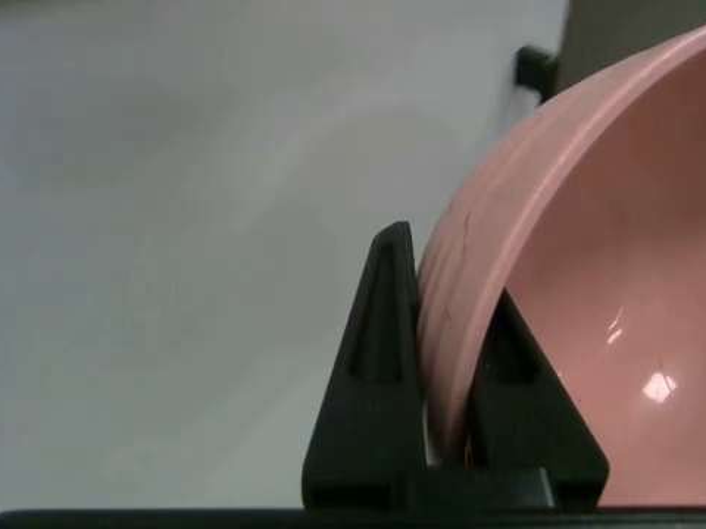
the surface at 350,412 camera distance	0.073m
the surface at 278,431 distance from lens	0.284m
proximity winner the surface at 40,204 vs the surface at 175,284	the surface at 40,204
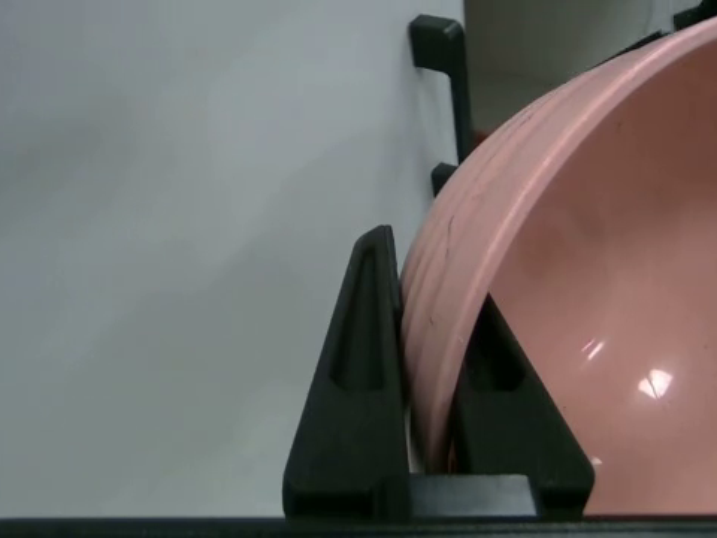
the surface at 144,378 camera distance	0.172m
the surface at 366,63 distance from lens	0.205m
proximity winner the surface at 507,461 vs the surface at 96,112	the surface at 507,461
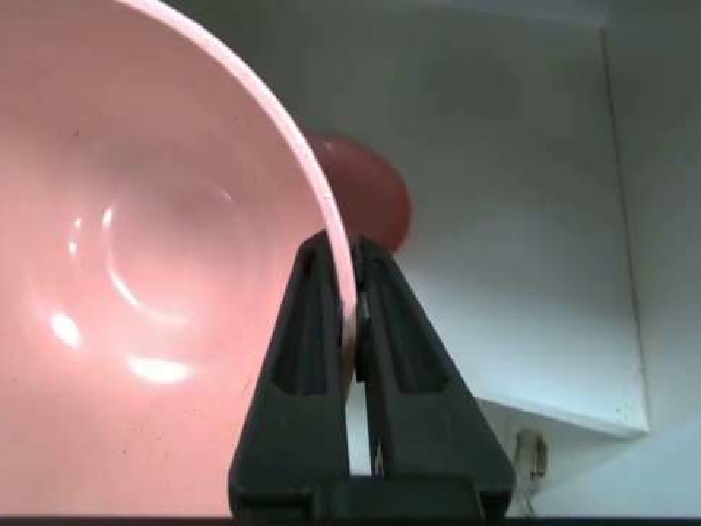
the surface at 105,268 camera distance	0.164m
the surface at 117,474 distance from lens	0.144m
